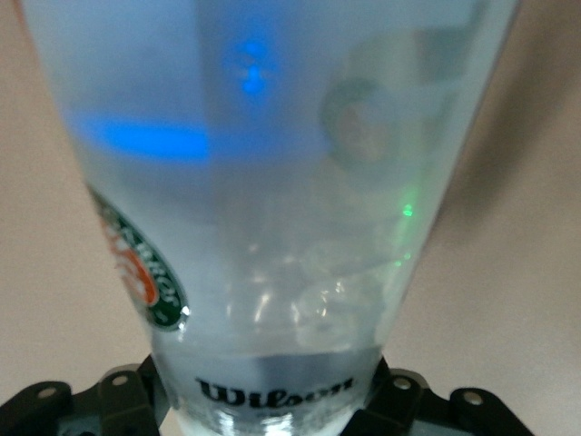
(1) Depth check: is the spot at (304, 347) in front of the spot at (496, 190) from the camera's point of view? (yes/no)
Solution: yes
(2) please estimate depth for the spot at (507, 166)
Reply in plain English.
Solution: In camera coordinates, the spot at (507, 166) has a depth of 12.1cm.
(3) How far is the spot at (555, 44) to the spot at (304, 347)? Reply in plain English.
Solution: The Euclidean distance from the spot at (555, 44) to the spot at (304, 347) measures 10.5cm.
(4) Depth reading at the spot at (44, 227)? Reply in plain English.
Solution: In this image, the depth of the spot at (44, 227) is roughly 14.4cm.
